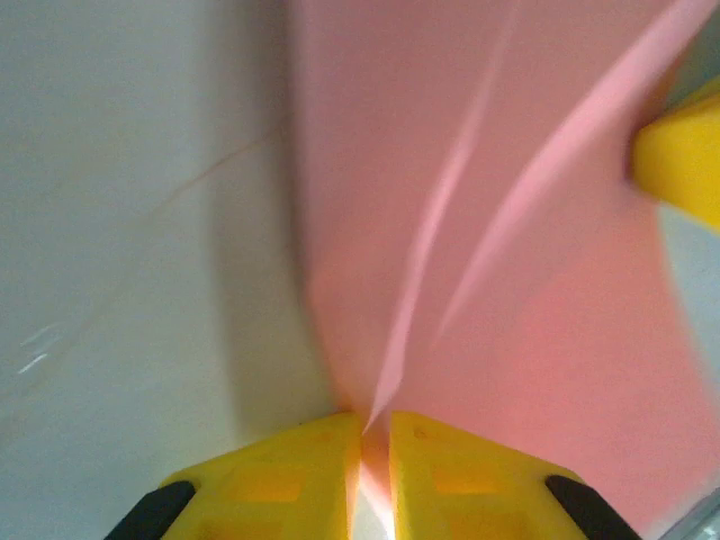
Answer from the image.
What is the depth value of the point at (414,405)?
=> About 0.106m
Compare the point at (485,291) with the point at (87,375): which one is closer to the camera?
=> The point at (87,375)
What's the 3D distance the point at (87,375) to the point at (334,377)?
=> About 0.043m
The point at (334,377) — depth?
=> About 0.088m
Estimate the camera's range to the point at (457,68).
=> About 0.073m
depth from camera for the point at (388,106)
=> About 0.070m
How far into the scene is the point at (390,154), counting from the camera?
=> About 0.073m
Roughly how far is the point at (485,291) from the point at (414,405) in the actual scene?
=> About 0.032m
